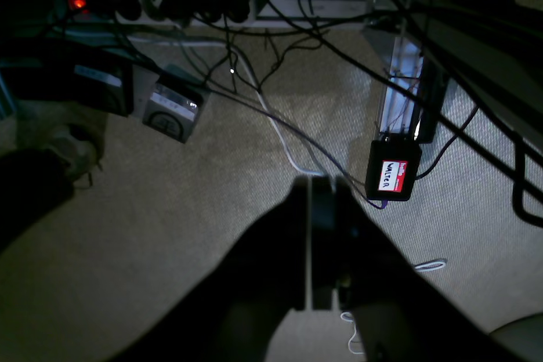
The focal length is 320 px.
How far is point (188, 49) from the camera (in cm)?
56.3
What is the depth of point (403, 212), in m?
0.789
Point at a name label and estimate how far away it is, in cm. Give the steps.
Position in the image: (393, 174)
Opposite edges: (390, 191), (395, 161)
Size in pixels = √((395 − 390)² + (191 − 161)²) = 30 px
Physical size ≈ 6.7 cm
Distance from the camera = focal length × physical size ÷ size in pixels = 320 × 6.7 ÷ 30 = 71.5 cm
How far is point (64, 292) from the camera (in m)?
0.946
